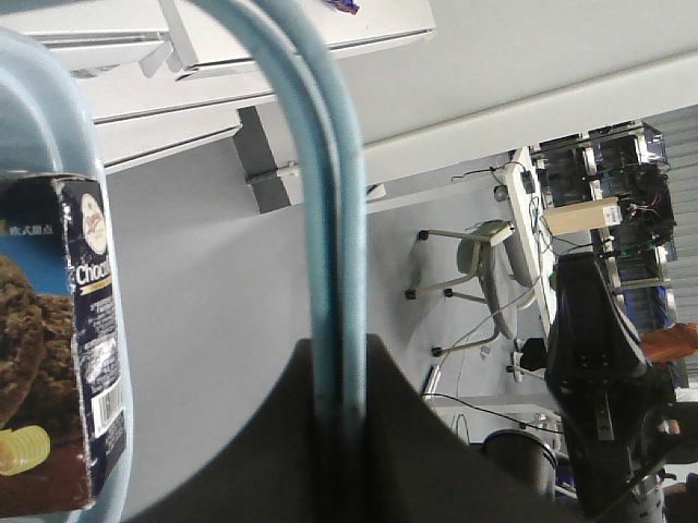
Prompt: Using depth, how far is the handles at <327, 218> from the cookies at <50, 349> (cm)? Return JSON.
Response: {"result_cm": 16.3}

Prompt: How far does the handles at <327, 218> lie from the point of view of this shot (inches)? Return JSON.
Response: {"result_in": 3.6}

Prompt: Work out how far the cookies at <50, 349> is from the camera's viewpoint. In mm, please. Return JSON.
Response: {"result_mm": 205}

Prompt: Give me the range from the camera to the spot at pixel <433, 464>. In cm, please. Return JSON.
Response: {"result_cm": 6.9}

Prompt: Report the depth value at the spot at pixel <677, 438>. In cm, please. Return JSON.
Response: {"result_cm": 33.4}

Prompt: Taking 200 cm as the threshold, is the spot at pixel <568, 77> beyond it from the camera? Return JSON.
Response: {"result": false}

